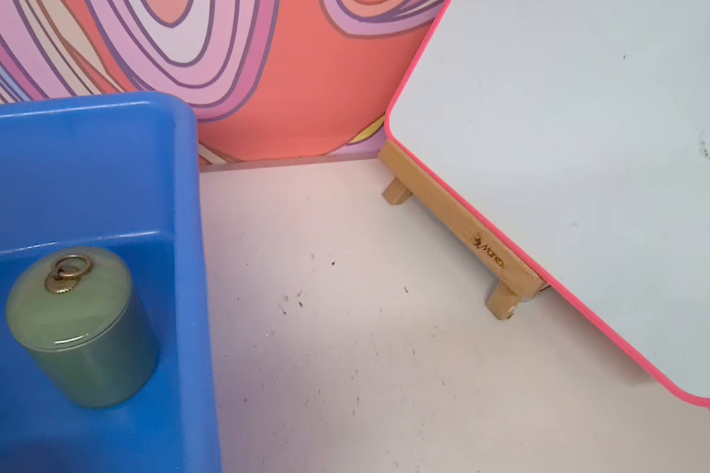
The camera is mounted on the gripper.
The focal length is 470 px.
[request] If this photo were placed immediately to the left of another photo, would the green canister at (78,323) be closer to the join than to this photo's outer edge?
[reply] no
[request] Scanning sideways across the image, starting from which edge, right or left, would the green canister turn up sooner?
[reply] left
